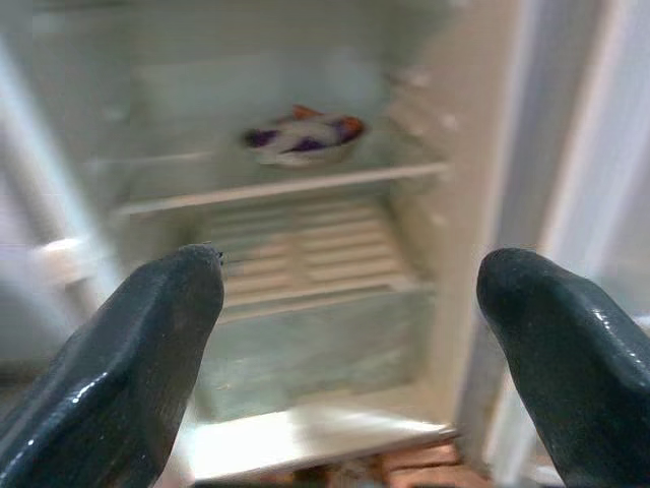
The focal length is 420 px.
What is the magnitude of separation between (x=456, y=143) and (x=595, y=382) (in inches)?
16.73

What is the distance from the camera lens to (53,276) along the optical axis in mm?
369

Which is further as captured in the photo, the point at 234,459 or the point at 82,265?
the point at 234,459

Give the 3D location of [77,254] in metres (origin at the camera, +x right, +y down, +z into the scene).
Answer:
(-0.225, 0.011, 0.373)

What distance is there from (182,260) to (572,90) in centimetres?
30.0

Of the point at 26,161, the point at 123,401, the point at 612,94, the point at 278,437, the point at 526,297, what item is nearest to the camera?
the point at 123,401

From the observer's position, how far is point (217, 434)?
64.9 centimetres

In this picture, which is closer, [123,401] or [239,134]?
[123,401]

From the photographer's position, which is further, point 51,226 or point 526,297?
point 51,226

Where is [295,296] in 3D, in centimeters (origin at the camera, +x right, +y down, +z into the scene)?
(-4.3, 7.1, 54.8)

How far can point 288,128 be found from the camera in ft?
1.740

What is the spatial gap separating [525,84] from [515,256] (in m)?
0.302

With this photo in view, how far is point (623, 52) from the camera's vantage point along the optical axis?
24.5 centimetres

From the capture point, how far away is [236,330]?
561 mm

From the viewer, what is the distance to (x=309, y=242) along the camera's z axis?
638 millimetres

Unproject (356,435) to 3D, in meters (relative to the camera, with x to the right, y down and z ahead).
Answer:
(0.045, 0.296, 0.636)

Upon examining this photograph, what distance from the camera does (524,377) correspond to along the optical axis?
3.30 inches

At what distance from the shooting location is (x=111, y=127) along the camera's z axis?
47.0cm

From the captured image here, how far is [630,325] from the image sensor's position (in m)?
0.065

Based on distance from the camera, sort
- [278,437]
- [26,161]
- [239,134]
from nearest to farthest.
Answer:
1. [26,161]
2. [239,134]
3. [278,437]

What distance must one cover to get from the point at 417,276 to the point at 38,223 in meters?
0.432

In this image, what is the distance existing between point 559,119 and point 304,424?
555 millimetres

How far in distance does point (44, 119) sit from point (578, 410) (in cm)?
40.8
